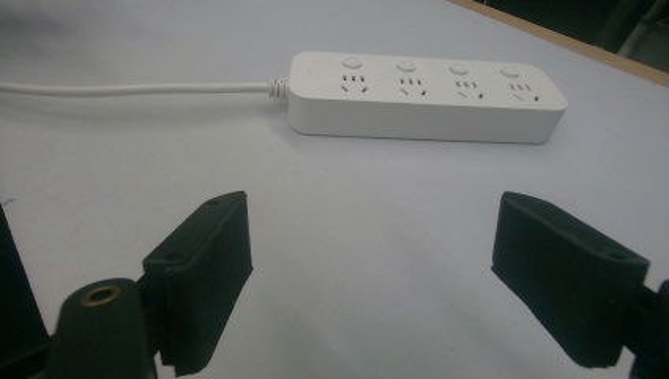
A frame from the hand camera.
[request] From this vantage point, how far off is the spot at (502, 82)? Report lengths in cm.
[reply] ~25.7 centimetres
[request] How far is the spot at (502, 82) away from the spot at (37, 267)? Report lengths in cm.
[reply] ~30.9 centimetres
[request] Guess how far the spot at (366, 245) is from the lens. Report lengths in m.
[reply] ~0.188 metres
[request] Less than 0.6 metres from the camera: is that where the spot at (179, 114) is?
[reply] yes
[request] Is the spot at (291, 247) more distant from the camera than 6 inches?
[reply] yes
